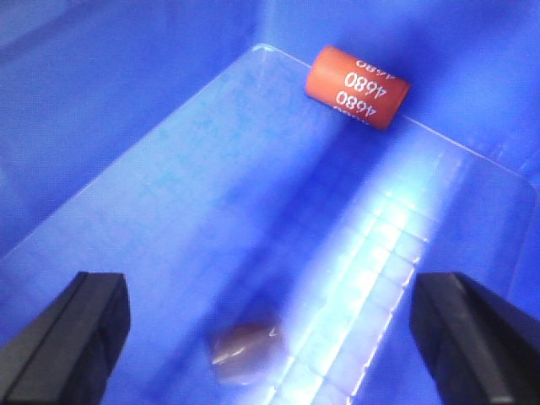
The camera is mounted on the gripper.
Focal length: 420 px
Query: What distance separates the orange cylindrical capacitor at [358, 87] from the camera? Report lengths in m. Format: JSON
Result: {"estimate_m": 0.325}
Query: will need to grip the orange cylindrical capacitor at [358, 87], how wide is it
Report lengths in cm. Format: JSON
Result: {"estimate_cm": 4.1}
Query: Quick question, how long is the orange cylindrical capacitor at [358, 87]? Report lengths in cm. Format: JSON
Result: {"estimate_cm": 7.5}
